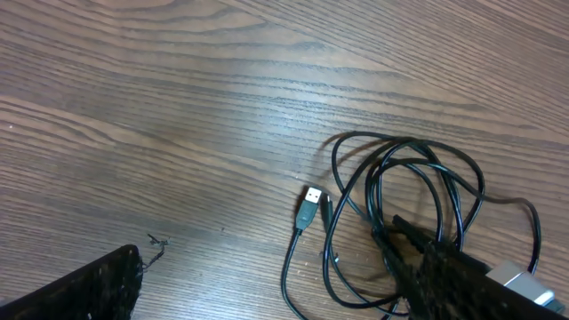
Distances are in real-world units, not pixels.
I'd like to know the distance between pixel (418,13) and pixel (100,202).
Approximately 33.4 centimetres.

Which sits in front relative to the camera, pixel (368,110) or pixel (147,103)?
It looks like pixel (147,103) is nearer.

If I drew a straight line from pixel (252,274) to pixel (147,103), how long would it be?
About 18.0 centimetres.

From the camera, how far is pixel (100,202)?
That's 24.1 centimetres.

How far do you reckon pixel (414,85) is from pixel (368,110)?
5.4 centimetres

Give me the range from the camera to pixel (252,274).
Looks like 27.5 centimetres.

In this picture, how far from the camera is pixel (232,145)?
Close to 25.6 centimetres.

